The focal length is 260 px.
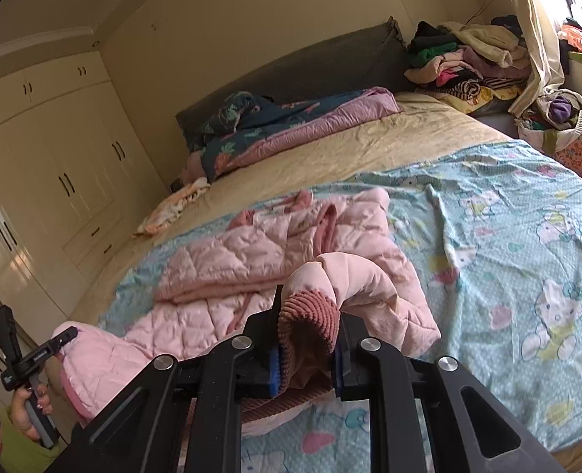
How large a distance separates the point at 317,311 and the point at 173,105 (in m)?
2.867

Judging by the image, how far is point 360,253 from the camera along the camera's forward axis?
1.170 feet

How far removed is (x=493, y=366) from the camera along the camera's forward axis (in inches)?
6.66

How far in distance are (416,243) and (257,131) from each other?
1.296m

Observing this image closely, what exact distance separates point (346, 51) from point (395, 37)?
0.428 metres

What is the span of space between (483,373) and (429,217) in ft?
0.994

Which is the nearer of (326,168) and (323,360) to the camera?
(323,360)

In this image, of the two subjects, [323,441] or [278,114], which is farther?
[278,114]

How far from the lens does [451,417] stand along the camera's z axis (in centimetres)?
4.0

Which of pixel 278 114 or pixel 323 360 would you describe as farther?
pixel 278 114

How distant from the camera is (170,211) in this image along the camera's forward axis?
4.138ft

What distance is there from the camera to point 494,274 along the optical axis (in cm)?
25.0

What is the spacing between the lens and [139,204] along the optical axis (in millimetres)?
2453

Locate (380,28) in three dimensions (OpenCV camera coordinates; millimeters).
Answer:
(696, -1672, 1448)

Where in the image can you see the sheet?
(536, 274)

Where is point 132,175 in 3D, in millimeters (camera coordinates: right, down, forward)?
(-1790, -671, 2406)

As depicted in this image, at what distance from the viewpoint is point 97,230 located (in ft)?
6.197

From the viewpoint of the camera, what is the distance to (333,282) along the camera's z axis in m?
0.099
